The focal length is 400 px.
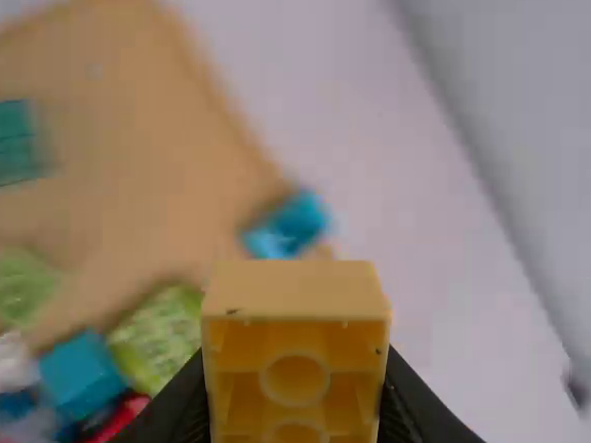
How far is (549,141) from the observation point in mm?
357

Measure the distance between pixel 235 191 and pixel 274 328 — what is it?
0.710 ft

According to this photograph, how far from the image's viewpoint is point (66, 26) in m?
0.230

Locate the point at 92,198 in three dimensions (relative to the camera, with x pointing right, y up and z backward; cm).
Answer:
(-12.2, 1.4, -23.8)

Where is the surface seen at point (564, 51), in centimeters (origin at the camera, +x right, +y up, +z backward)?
(20.7, 13.0, -30.4)

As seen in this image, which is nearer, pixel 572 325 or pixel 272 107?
pixel 272 107

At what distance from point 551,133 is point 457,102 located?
0.090m

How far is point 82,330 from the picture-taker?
0.774 ft

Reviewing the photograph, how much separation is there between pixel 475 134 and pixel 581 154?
94mm

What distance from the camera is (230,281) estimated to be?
0.260 feet

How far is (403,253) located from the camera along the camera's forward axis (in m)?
0.359

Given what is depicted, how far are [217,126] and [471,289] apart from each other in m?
0.296

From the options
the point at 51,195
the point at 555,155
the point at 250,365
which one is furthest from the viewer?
the point at 555,155

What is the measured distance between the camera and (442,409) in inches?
2.44

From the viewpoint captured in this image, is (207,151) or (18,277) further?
(207,151)

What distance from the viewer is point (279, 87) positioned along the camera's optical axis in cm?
30.1

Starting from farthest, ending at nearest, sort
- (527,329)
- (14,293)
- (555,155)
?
(527,329)
(555,155)
(14,293)

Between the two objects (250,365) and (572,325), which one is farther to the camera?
(572,325)

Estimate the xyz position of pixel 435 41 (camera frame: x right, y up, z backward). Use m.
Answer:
(0.132, 0.170, -0.375)

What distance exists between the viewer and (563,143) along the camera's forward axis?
34.8 cm

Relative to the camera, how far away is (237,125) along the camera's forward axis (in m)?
0.281

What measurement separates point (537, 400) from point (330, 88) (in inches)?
16.40

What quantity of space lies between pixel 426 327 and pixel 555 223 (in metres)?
0.175
